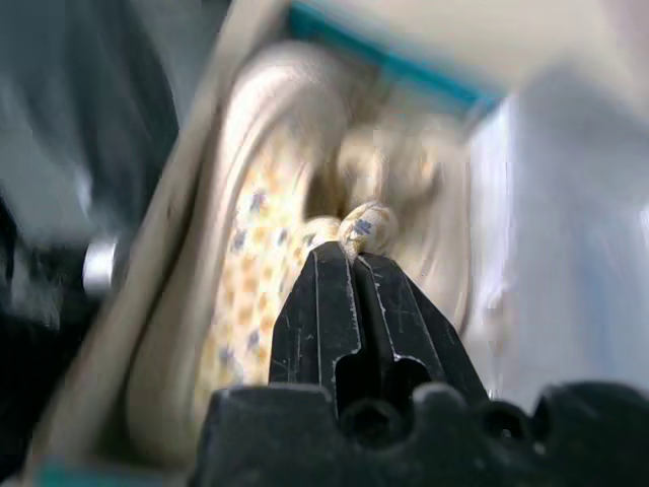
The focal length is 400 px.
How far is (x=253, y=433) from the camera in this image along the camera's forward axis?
0.174 ft

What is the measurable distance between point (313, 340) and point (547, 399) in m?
0.036

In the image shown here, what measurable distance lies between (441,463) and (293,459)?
0.018 metres

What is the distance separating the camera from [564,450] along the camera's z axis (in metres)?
0.053

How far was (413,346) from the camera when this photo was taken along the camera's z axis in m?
0.065

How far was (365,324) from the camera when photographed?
0.233 feet

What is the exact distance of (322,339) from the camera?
6.2 centimetres

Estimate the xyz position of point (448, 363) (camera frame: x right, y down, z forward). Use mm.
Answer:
(21, 20, 64)

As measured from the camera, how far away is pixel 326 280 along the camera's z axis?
0.072 meters

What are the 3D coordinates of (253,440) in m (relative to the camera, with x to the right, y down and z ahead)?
(-0.009, 0.026, 0.052)

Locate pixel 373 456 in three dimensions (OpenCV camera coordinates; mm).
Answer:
(7, 27, 50)

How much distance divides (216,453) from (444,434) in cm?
3.0

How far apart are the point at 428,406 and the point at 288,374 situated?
0.071 ft

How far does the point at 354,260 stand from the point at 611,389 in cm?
5.0

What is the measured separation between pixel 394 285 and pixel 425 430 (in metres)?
0.027

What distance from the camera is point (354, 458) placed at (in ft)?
0.165

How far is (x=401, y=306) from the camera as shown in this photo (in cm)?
7.1

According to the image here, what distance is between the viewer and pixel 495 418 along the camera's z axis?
60mm
